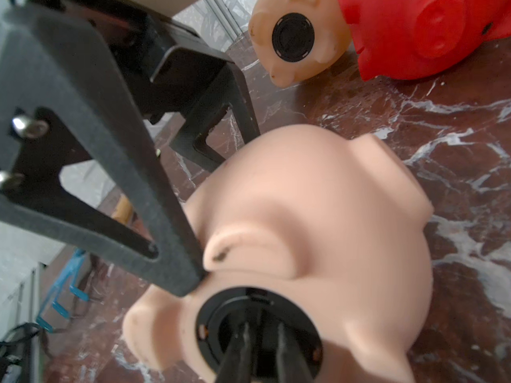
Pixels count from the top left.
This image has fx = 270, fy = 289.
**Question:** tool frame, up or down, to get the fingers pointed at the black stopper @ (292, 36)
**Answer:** up

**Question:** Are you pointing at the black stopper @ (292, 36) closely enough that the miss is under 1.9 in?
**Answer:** No.

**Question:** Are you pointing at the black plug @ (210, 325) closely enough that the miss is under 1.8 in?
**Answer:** Yes.

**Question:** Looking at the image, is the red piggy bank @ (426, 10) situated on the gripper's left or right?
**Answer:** right

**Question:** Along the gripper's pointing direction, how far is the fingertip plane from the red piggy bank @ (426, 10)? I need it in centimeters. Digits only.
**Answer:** 12

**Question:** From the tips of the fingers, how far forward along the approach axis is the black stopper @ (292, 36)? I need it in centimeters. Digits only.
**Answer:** 25

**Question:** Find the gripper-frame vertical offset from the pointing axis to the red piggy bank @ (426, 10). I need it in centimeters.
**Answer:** 10 up

